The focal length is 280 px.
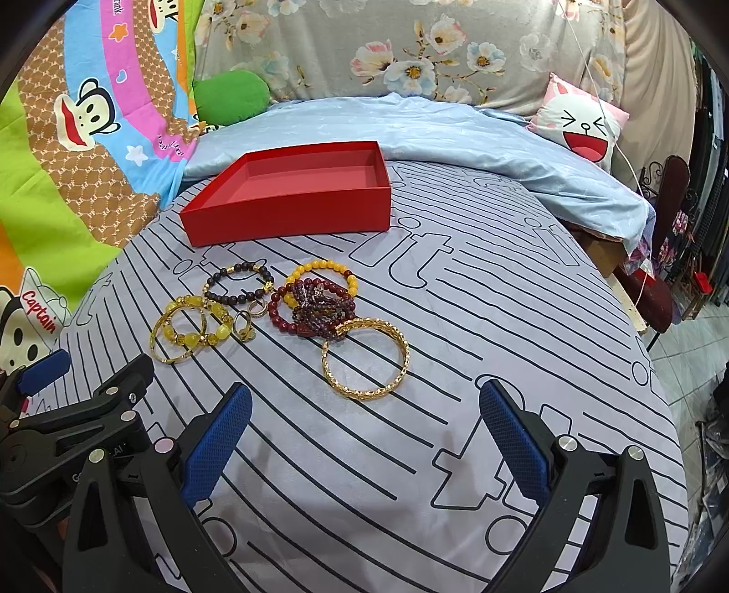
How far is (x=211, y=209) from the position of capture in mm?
262

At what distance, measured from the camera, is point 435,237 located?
291 millimetres

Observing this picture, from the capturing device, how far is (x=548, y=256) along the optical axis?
10.58 inches

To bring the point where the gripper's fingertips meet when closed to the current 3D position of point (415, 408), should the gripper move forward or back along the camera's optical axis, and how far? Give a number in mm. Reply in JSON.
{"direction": "forward", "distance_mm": 34}

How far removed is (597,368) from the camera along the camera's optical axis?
0.559 feet

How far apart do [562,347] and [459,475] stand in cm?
13.6

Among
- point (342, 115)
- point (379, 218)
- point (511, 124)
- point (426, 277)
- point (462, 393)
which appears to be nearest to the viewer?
point (462, 393)

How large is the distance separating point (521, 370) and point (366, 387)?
111mm

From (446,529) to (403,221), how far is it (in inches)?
11.62

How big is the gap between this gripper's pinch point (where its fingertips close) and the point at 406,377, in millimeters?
57

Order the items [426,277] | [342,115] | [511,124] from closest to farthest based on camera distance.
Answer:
[426,277] → [342,115] → [511,124]

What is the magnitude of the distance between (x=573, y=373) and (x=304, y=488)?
0.666 ft

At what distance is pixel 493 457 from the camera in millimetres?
135

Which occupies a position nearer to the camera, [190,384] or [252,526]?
[252,526]

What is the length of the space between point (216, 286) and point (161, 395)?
0.119 meters

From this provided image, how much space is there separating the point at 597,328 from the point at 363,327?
217 mm

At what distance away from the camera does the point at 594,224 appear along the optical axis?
1.430 ft

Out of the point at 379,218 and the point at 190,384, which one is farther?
the point at 379,218

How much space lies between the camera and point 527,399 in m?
0.160

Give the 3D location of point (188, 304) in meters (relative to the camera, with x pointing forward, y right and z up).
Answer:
(0.227, -0.166, 0.003)

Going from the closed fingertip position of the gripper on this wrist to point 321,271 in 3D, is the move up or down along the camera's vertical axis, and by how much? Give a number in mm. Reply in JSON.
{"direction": "up", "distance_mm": 69}

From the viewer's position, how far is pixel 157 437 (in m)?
0.140

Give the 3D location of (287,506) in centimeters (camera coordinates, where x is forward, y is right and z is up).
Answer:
(11.9, -4.2, -10.6)

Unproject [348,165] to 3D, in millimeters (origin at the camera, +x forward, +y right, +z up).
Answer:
(455, -30, 250)

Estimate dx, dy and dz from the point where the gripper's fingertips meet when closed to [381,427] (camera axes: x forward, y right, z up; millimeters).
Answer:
(26, 8, -34)

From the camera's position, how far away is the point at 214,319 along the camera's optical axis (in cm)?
21.8

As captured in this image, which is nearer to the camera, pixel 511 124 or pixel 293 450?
pixel 293 450
